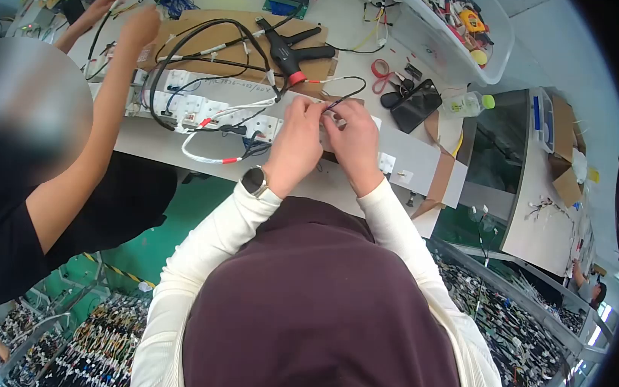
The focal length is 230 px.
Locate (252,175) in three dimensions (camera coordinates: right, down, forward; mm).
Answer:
(-74, -24, 301)

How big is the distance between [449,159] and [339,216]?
303 millimetres

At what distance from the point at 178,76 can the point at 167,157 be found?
21.6cm

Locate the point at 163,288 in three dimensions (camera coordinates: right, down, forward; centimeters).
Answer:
(-20.5, 13.4, 26.1)

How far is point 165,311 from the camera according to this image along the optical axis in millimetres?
224

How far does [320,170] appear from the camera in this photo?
50.7 centimetres

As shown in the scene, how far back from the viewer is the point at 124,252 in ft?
4.21

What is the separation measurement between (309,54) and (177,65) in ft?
0.95

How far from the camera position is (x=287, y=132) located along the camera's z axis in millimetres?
313

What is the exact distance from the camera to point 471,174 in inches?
60.83

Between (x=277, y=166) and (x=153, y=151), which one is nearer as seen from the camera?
(x=277, y=166)

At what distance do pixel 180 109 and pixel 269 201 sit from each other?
0.815 feet

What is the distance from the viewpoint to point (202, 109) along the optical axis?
0.36 meters

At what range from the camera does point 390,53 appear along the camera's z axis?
1.624ft

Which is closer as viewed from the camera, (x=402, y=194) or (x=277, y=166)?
(x=277, y=166)

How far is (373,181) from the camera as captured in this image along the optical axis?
0.34 m

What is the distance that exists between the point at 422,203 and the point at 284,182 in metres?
0.36

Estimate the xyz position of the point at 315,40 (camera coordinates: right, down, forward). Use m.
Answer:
(0.026, -0.353, 0.452)

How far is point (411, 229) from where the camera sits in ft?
1.21

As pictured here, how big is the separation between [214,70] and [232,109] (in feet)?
0.61
